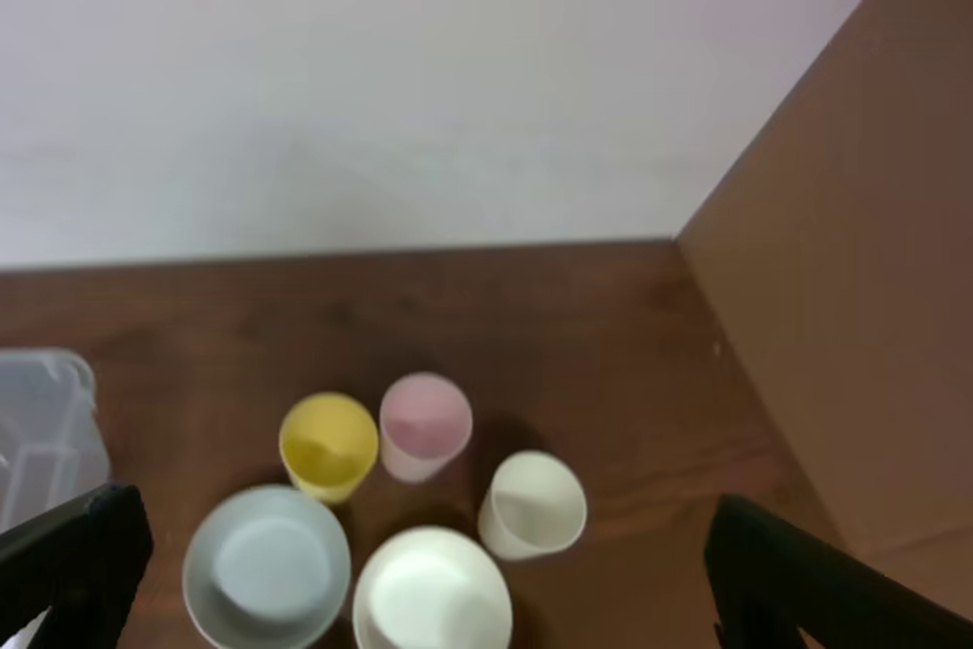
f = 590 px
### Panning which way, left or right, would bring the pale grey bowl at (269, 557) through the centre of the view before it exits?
left

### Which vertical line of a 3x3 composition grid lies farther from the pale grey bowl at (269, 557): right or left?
right

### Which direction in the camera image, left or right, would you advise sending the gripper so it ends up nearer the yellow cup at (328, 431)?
left

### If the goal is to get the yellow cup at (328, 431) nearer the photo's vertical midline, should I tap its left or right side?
left

